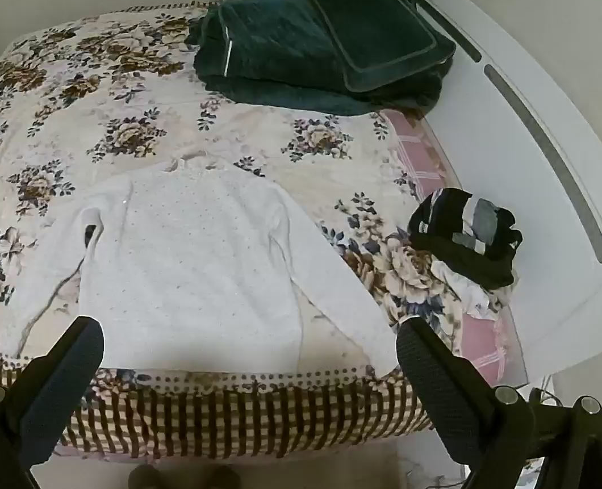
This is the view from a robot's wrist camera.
Input: Of point (250,421) and point (435,143), which is a longer way from the camera?
Output: point (435,143)
Input: Of the two, point (61,54) and point (322,319), which is closest to the camera?
Output: point (322,319)
Input: Locate a white headboard with one point. Answer 'unknown' if you can't see it.
Output: (554,151)
